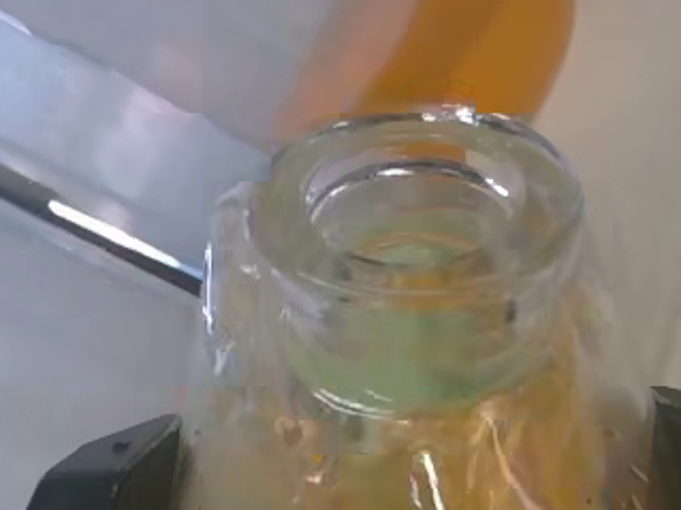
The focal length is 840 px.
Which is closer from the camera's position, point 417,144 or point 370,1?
point 417,144

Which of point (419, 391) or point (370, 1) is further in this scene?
point (370, 1)

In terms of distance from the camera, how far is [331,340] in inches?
3.48

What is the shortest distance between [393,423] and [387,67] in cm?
33.8

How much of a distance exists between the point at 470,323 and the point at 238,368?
0.026m

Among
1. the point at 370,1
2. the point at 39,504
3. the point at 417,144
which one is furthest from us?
the point at 370,1

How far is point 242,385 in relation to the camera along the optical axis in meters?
0.091

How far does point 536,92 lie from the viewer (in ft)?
1.407

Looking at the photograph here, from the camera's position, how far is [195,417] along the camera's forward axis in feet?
0.299

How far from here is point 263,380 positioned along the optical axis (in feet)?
0.297

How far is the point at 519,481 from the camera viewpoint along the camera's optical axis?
8.0 cm

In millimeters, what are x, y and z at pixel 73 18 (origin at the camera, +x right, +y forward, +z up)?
(-117, 381, 103)

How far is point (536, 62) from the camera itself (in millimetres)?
426

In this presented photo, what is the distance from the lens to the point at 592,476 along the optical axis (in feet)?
0.272

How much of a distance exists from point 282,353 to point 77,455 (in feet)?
0.078

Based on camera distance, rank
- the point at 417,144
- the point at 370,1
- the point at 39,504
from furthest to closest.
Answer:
the point at 370,1 → the point at 417,144 → the point at 39,504

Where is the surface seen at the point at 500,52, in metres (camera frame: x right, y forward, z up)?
(0.077, 0.417, 0.097)

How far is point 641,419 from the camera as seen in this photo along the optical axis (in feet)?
0.296

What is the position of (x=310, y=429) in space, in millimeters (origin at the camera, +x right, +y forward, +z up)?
(-3, 86, -18)

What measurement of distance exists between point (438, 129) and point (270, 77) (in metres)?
0.310

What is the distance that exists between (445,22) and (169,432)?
350 mm

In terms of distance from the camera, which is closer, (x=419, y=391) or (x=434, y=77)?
(x=419, y=391)

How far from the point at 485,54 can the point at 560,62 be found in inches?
2.13
